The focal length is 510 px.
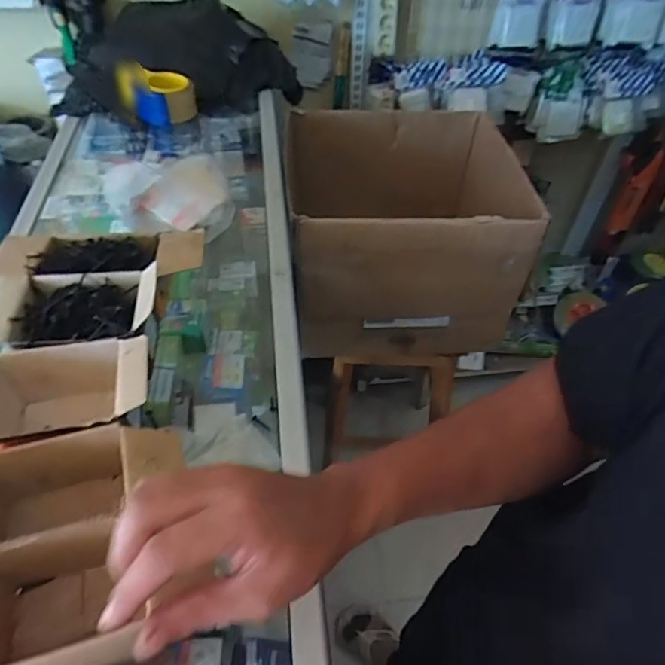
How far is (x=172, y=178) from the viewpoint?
2.474 feet

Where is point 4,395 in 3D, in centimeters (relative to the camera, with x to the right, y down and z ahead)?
(-32.7, 6.4, 51.3)

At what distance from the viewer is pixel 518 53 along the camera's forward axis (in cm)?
154.2

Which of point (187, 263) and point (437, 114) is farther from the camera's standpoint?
point (437, 114)

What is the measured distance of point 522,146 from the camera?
1.754 m

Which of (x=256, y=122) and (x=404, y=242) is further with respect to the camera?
(x=256, y=122)

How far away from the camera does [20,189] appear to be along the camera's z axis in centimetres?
112.3

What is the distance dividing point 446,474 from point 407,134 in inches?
40.35

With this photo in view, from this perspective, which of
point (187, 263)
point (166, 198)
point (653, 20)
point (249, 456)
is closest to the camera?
point (249, 456)

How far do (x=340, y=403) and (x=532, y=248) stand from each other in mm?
1252

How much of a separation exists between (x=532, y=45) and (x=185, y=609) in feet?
5.687

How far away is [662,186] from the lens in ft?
6.184

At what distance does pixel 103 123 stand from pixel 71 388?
0.772 meters

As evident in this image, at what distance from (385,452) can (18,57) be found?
1663mm

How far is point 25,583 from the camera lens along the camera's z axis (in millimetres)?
410

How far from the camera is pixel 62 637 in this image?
1.262 feet

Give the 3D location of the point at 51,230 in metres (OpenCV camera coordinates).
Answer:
(-0.429, -0.154, 0.800)

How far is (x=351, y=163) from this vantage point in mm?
1265

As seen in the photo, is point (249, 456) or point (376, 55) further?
point (376, 55)

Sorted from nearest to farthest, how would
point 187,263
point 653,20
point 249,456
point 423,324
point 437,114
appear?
1. point 249,456
2. point 187,263
3. point 423,324
4. point 437,114
5. point 653,20

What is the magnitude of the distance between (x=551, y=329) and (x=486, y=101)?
978 millimetres

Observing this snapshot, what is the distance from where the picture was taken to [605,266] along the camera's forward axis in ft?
6.980

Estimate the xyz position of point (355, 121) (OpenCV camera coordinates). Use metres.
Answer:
(0.051, -0.467, 1.158)
